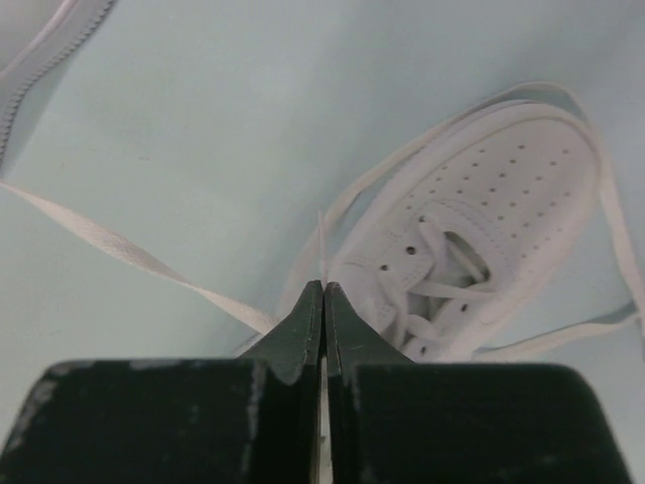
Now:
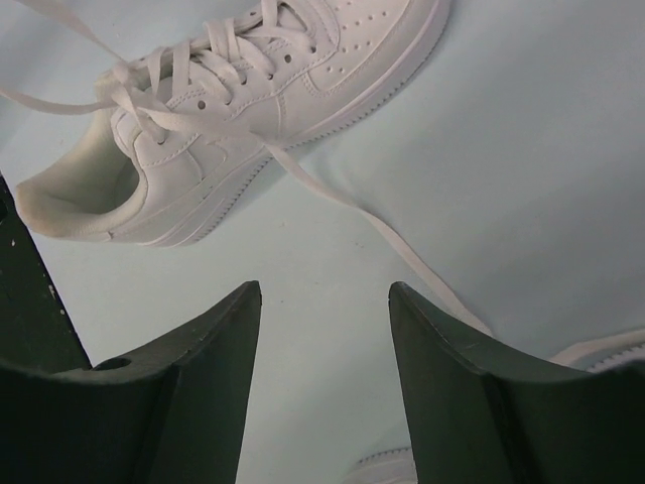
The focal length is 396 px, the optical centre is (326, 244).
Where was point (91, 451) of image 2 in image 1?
on the gripper
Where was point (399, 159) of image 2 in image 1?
[151, 57]
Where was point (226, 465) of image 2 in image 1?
on the gripper
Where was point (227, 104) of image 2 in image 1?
out of view
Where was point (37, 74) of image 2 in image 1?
out of view
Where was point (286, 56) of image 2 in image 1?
out of view
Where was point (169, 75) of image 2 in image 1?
out of view
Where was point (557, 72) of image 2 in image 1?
out of view
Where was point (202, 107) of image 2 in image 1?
out of view
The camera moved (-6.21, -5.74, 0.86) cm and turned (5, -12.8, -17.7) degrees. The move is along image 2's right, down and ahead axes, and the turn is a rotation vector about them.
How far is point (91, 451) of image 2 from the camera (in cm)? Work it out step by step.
Match in image 1: it moves with the camera, so can't triangulate
Depth by eye ≈ 5.1 cm
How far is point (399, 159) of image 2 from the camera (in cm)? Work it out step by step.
Match in image 1: (151, 57)
Lens distortion: small
Corrected for the turn = (151, 57) rotated by (-5, 12.8, 17.7) degrees = (305, 79)
Shift in x = 305 − 399 = -94 px
Pixels from centre = 305 − 326 = -21 px
Depth = (focal length × move right − pixels from centre × move ahead) / shift = (396 × (-6.21) − (-21) × 0.86) / (-94) = (-2459.16 − (-18.06)) / (-94) = -2441.1 / (-94) = 26.0 cm
